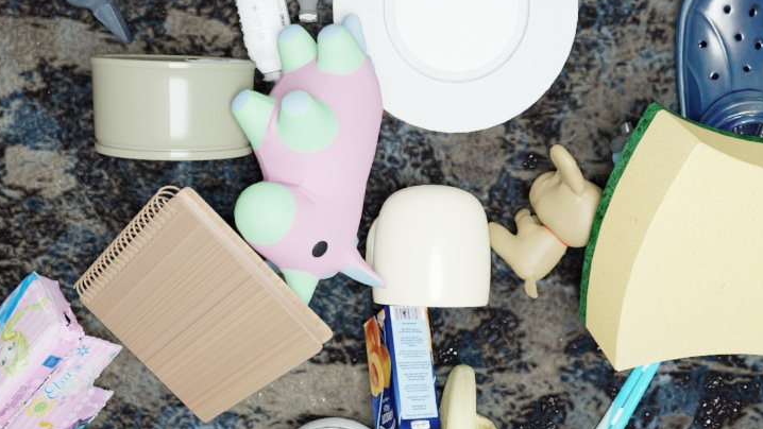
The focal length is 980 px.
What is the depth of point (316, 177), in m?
0.723
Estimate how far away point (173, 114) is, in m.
0.742
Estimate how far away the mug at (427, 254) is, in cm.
82.6
